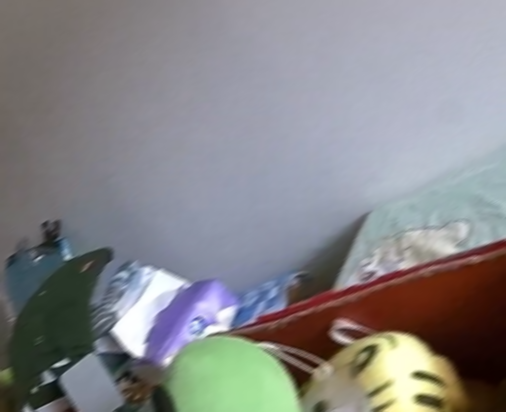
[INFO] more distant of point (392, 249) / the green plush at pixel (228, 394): Point (392, 249)
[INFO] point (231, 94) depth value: 28.8 in
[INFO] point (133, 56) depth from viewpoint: 29.5 in
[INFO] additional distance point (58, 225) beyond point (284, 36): 13.1 in
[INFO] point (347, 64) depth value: 25.6 in
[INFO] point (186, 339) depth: 28.0 in
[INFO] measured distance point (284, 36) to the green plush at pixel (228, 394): 19.9 in
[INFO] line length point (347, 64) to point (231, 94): 6.3 in
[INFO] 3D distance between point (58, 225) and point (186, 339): 16.4 in
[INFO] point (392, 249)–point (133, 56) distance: 17.2 in
